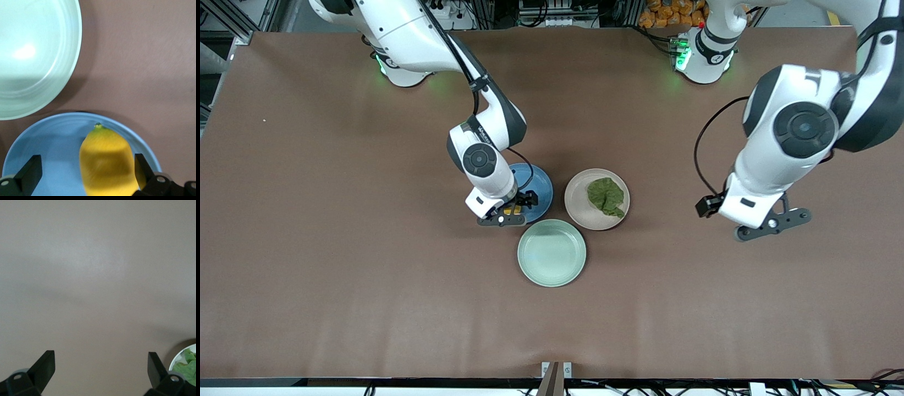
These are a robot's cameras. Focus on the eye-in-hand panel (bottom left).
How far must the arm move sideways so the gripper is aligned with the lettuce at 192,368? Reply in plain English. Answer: The side offset from the fingertips to the lettuce at 192,368 works out to 22.6cm to the right.
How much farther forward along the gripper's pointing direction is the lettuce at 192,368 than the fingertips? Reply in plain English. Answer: In the pointing direction, the distance still to close between the jaws and the lettuce at 192,368 is 24.5cm.
